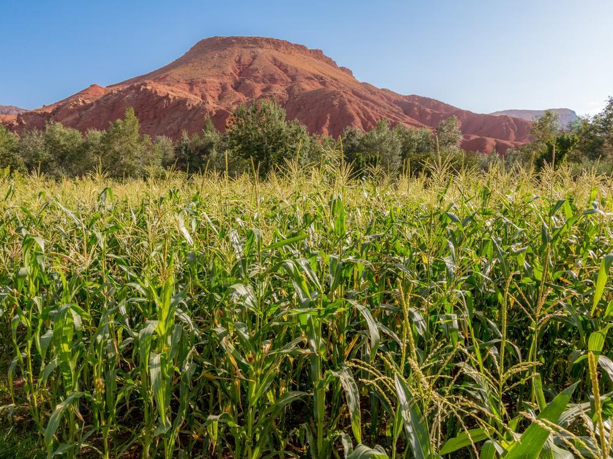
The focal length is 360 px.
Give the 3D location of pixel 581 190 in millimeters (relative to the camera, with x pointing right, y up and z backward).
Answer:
(2530, 360, -3377)

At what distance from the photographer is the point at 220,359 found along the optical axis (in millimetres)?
2187

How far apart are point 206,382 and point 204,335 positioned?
403 millimetres

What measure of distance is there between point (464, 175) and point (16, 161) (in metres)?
36.4

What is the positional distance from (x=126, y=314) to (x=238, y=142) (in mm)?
23959

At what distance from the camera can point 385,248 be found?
118 inches

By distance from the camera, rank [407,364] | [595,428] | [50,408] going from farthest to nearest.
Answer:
1. [50,408]
2. [407,364]
3. [595,428]

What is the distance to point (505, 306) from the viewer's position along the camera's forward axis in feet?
3.69

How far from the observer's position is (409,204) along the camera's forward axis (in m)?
4.05

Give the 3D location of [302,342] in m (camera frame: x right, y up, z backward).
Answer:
(-0.03, -0.79, -2.48)

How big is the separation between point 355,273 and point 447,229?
1.03m

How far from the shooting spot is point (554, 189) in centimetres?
484

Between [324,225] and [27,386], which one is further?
[324,225]

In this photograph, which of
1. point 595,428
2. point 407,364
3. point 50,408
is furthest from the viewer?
point 50,408

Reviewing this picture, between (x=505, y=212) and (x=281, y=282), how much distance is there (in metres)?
2.38

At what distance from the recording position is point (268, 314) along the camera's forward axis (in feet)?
6.64

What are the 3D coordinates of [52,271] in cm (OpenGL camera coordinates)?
(-195, -32, -265)

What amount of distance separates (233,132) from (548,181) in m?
22.9

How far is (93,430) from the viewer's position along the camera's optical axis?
75.1 inches

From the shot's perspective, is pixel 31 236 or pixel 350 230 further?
pixel 350 230

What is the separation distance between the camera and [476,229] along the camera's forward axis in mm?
2602

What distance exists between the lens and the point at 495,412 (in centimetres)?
134

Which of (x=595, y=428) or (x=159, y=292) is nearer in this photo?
(x=595, y=428)
